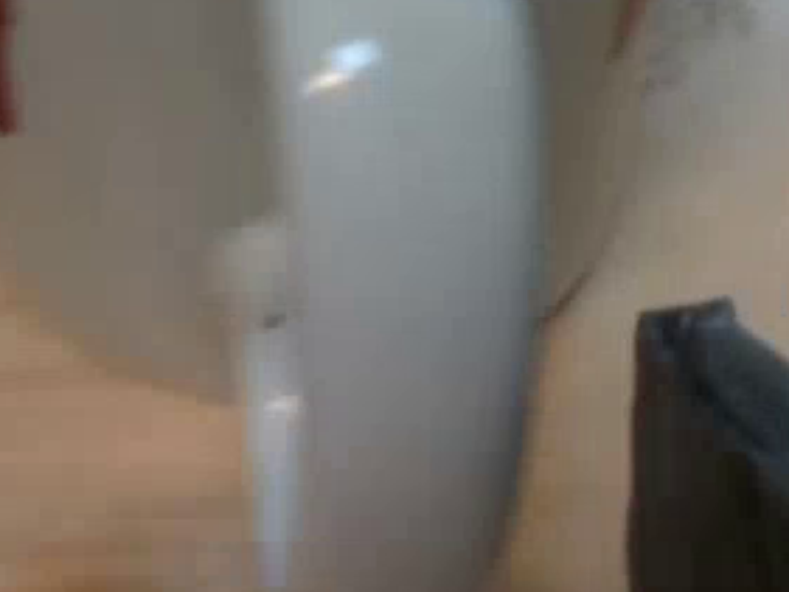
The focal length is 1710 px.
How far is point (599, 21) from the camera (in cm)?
15.8
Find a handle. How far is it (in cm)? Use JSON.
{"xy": [388, 293], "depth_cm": 10.7}
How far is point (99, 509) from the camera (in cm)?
17.3
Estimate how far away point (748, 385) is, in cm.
10.0
